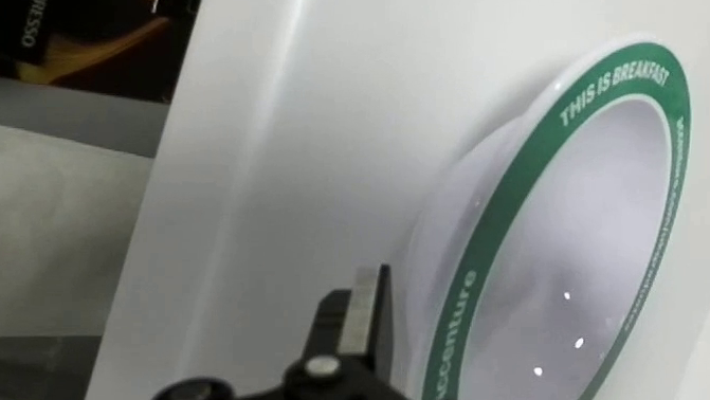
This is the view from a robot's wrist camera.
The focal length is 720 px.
Weighing the spot at column 20, row 76 against the spot at column 166, row 268 for camera distance, the nearer is the spot at column 166, row 268.
Weighing the spot at column 344, row 267 against the spot at column 207, row 226 for camera distance, the nearer is the spot at column 207, row 226.
From the lens, the spot at column 330, row 106 is about 186 millimeters away.
The depth of the spot at column 226, row 225 is 180 millimeters.
The straight-line distance between the spot at column 226, row 225 and the spot at column 344, row 267 is 46 millimeters.
